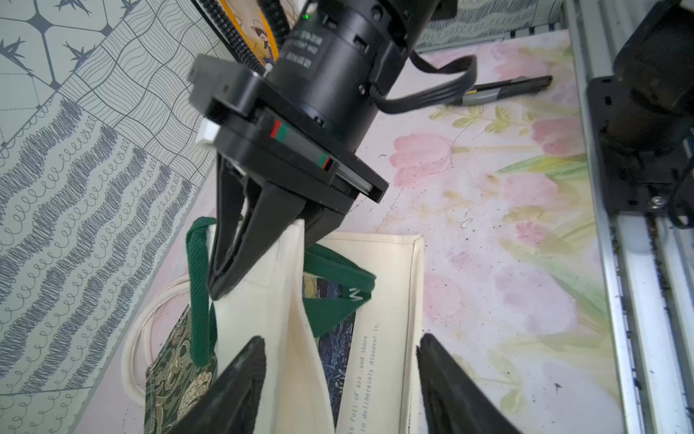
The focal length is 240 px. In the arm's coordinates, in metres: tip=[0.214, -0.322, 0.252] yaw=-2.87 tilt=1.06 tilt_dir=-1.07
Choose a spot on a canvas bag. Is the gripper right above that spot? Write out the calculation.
Canvas bag: at (278, 293)
Spot straight below the gripper: (419, 362)
Gap right in the image: about -0.033 m
Gap up in the image: about 0.024 m
Image right, in the arm's axes = (cos(yaw), sin(yaw)) = (cos(-2.87), sin(-2.87)) = (-0.963, -0.268)
Image up, in the arm's axes = (-sin(yaw), cos(yaw)) = (0.268, -0.963)
Move = gap right * image right + gap up * image up = -0.033 * (-0.963, -0.268) + 0.024 * (0.268, -0.963) = (0.038, -0.014) m
Target = tip + move = (0.214, -0.322) + (0.038, -0.014) = (0.252, -0.336) m
Distance to move = sqrt(0.038^2 + (-0.014)^2) = 0.040 m
Lined up (within 0.02 m)? 0.040 >= 0.02, so no
